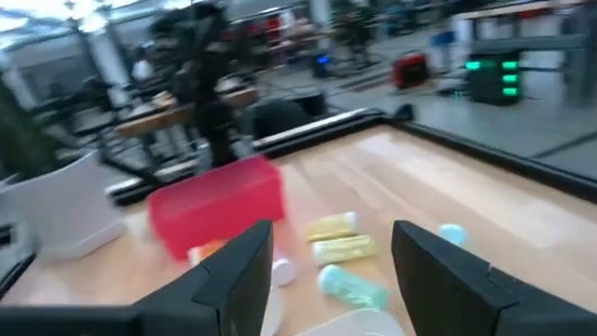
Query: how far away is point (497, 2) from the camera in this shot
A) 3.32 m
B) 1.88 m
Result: A)
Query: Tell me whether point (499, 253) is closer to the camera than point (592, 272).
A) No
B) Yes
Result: A)
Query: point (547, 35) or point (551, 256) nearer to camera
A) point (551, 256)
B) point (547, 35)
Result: A)
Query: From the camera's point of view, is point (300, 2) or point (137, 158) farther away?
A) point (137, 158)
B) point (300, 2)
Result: B)
